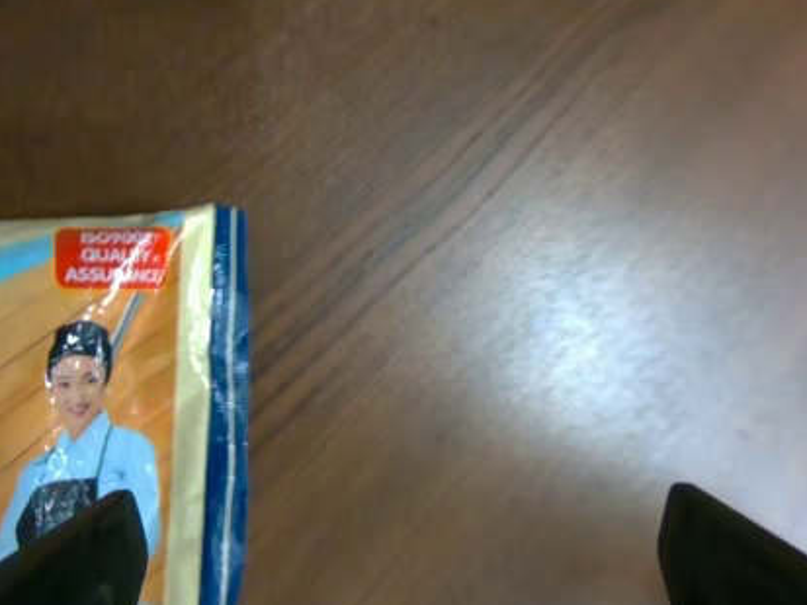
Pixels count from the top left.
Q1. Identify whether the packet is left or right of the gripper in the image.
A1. Left.

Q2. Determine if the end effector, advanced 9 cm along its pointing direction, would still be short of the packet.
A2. No.

